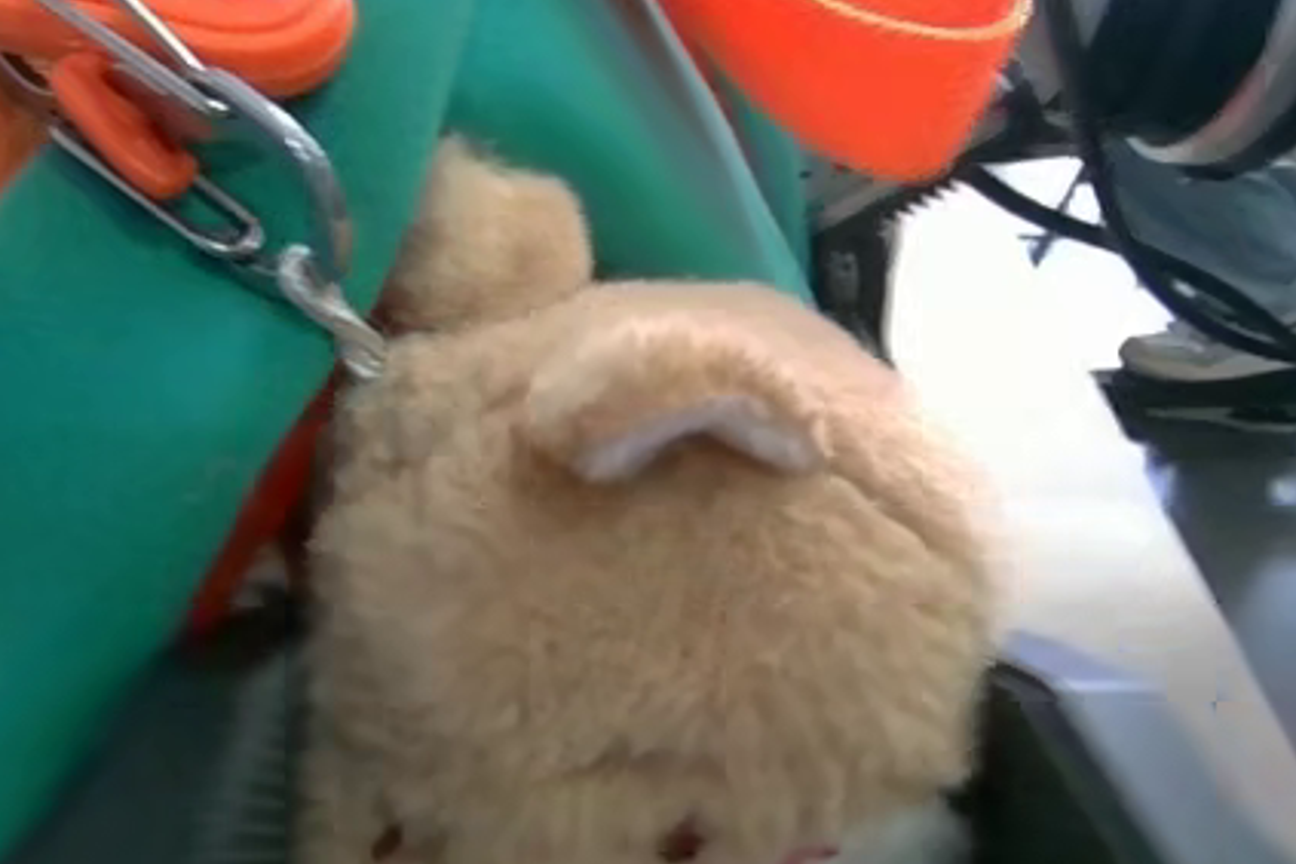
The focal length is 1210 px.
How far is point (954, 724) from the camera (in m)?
0.082
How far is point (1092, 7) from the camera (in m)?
0.248
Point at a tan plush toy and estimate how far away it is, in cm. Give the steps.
Location: (623, 709)
Opposite edges: (305, 652), (977, 704)
Size in the image = sqrt((977 - 305)**2 + (704 - 652)**2) = 674 px
True size ~ 4.6 cm
Depth = focal length * true size / size in the image = 1210 * 4.6 / 674 = 8.3 cm
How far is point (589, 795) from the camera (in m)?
0.083
